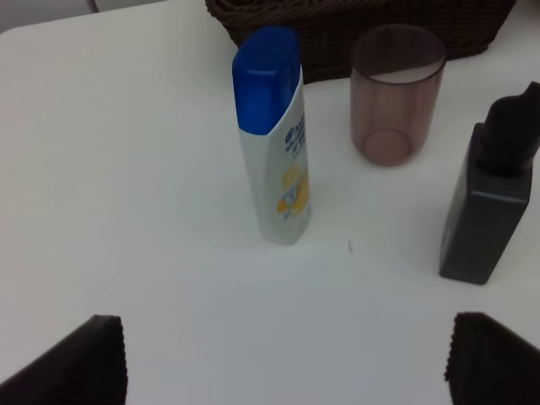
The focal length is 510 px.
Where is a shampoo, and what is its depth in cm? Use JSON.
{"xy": [274, 139], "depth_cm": 31.1}
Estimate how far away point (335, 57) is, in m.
0.483
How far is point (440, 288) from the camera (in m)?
0.381
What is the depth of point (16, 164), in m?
0.488
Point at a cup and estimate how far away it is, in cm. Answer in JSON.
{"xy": [395, 93], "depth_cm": 37.0}
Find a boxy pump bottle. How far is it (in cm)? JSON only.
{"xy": [494, 202], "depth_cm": 29.5}
